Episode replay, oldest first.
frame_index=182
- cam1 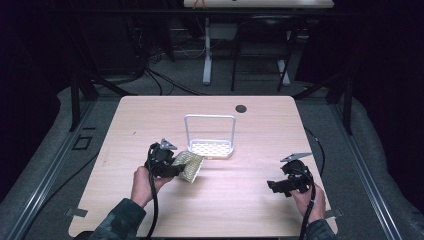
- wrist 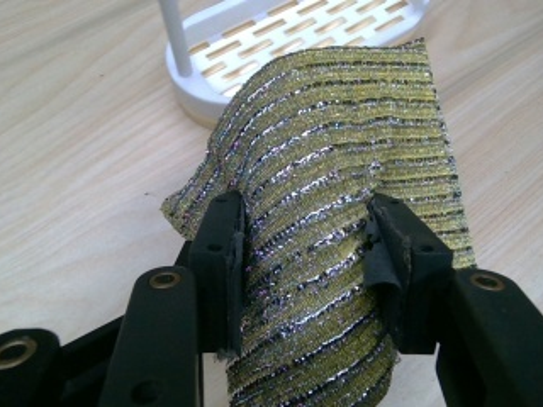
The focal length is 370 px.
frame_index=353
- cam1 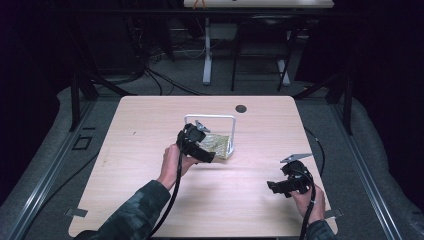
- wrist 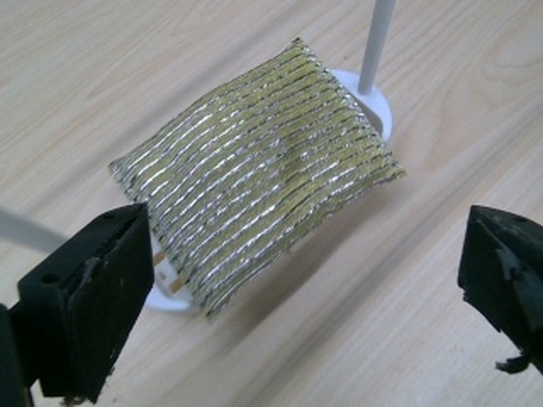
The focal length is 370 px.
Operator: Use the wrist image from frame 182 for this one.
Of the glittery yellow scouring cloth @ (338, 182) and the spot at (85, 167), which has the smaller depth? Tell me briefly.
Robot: The glittery yellow scouring cloth @ (338, 182) is nearer.
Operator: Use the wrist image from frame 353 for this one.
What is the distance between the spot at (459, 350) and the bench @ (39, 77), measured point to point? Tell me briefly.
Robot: About 12in.
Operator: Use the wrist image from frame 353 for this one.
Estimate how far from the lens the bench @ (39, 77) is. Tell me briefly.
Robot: It's roughly 10in from the lens.
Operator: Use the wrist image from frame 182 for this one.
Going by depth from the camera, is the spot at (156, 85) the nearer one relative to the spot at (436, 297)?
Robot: No.
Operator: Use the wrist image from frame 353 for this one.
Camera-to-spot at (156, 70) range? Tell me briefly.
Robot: 10in or so.
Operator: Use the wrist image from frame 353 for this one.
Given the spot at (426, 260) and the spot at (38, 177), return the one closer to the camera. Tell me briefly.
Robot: The spot at (426, 260) is the nearer one.
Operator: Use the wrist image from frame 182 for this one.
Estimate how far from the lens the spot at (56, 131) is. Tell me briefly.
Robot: I'd say 8in.
